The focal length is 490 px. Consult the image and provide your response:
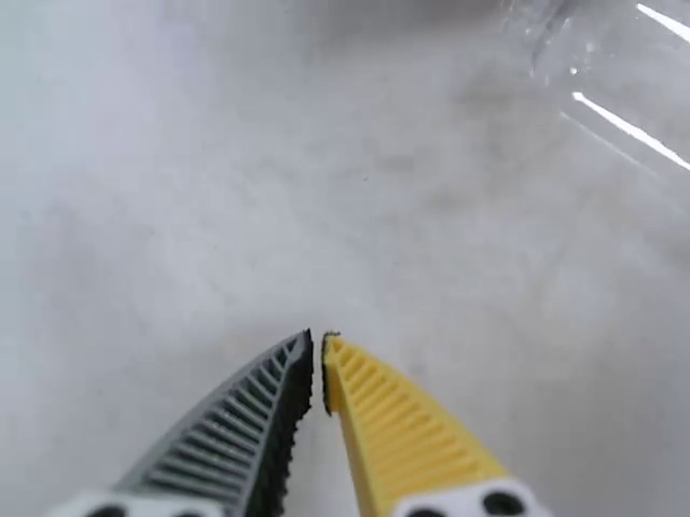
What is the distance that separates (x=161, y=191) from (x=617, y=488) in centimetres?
17.7

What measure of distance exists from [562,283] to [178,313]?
12.8 cm

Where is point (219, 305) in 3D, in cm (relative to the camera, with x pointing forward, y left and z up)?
(16.8, 4.4, -1.6)

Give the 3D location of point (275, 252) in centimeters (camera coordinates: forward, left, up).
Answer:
(17.0, 2.5, 0.3)

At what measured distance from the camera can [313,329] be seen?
0.528 feet

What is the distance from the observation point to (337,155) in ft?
0.577

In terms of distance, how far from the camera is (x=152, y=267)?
0.175 meters

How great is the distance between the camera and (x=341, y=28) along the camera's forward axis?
0.622 ft

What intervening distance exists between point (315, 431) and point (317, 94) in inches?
4.74

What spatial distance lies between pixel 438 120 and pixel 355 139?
0.099 feet

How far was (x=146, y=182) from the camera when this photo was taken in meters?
0.185

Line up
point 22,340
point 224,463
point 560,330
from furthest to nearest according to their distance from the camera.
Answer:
1. point 22,340
2. point 560,330
3. point 224,463

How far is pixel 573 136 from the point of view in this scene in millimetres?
164

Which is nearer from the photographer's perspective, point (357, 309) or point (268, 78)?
point (357, 309)

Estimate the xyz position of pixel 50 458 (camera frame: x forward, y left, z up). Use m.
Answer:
(0.163, 0.099, -0.066)

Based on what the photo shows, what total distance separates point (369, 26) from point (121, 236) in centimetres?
12.3

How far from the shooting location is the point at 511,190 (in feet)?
0.535

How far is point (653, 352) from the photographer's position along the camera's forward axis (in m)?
0.144

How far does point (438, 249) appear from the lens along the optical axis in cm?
16.1

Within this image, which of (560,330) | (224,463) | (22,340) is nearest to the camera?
(224,463)

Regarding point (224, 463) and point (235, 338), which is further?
point (235, 338)

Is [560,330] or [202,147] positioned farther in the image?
[202,147]

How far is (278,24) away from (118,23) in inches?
2.81
